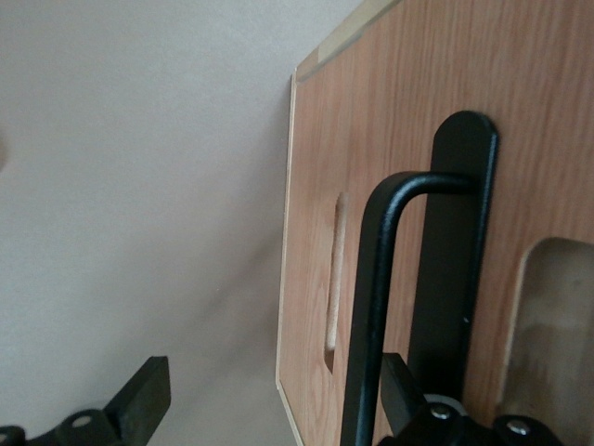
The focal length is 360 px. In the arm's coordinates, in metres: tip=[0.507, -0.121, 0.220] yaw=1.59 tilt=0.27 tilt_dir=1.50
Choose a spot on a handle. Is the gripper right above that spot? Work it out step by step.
Handle: at (371, 308)
Where the gripper would land: (231, 242)
Gap right in the picture ≈ 0.026 m
Gap up in the picture ≈ 0.034 m (measured parallel to the ground, though from here the point appears below the landing spot)
Picture right, in the arm's axes = (cos(yaw), sin(yaw)) = (cos(1.59), sin(1.59)) = (-0.019, 1.000)
Picture up, in the arm's axes = (-sin(yaw), cos(yaw)) = (-1.000, -0.019)
Move = gap right * picture right + gap up * picture up = 0.026 * (-0.019, 1.000) + 0.034 * (-1.000, -0.019) = (-0.034, 0.025) m
New position = tip + move = (0.507, -0.121) + (-0.034, 0.025) = (0.473, -0.096) m
Length of the move = sqrt((-0.034)^2 + 0.025^2) = 0.042 m
Lined up (within 0.02 m)? 0.042 >= 0.02, so no
